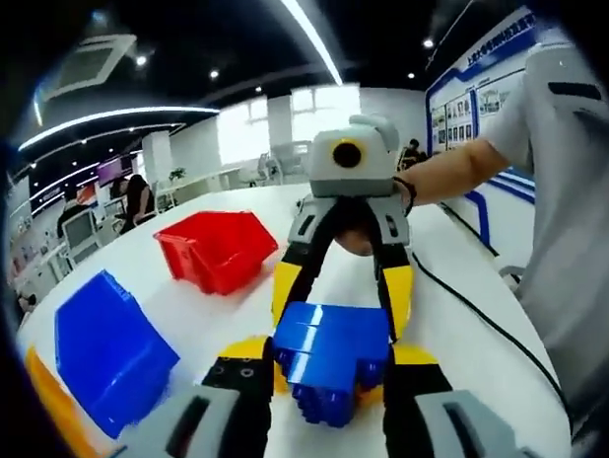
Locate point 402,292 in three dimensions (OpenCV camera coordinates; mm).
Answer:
(61, 39, 114)

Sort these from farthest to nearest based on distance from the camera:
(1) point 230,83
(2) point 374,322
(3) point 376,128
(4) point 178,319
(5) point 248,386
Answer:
(1) point 230,83, (4) point 178,319, (3) point 376,128, (2) point 374,322, (5) point 248,386

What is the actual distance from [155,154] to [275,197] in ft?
17.568

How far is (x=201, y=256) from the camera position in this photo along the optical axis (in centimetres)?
21.7

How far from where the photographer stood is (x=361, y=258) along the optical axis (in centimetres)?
30.0

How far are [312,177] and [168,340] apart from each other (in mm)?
234

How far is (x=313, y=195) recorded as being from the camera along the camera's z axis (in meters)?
0.205

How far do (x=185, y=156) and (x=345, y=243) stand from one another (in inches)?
244.56

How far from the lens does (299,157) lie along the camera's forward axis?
1.636m

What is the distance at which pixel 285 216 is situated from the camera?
0.530 m

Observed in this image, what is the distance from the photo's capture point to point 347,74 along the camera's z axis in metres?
3.562

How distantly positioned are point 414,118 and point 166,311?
16.838 feet

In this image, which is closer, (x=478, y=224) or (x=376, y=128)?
(x=376, y=128)

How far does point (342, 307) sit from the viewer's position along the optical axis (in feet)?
0.390

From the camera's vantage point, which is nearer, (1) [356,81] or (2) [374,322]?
(2) [374,322]

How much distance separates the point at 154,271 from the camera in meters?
0.323

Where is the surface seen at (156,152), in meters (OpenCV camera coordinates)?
(-3.845, -2.049, 4.089)

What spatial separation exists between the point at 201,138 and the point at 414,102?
533.0cm

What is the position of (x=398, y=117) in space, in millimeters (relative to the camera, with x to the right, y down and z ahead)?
(2042, -2570, 3871)

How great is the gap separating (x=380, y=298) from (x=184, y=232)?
0.324 metres

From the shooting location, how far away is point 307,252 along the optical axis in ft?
0.515

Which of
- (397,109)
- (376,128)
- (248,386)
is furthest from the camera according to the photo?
(397,109)

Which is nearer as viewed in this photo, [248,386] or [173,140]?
[248,386]
